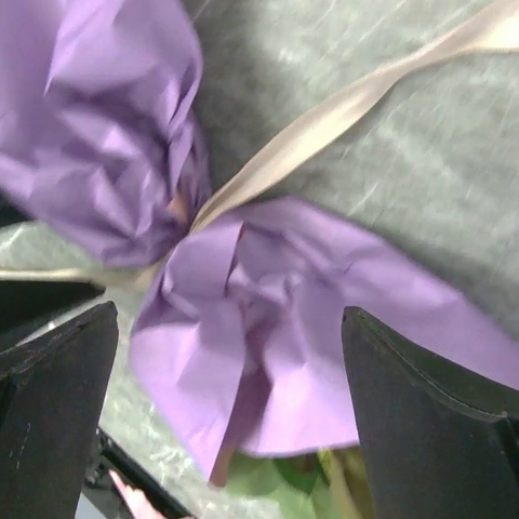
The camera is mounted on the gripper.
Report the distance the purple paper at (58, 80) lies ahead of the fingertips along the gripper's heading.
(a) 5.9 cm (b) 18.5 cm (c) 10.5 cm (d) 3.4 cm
c
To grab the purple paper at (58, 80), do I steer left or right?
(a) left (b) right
a
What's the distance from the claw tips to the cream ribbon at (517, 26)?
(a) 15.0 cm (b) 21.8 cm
a
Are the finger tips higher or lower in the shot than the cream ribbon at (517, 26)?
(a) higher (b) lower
b
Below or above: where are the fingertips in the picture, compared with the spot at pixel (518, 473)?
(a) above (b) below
a
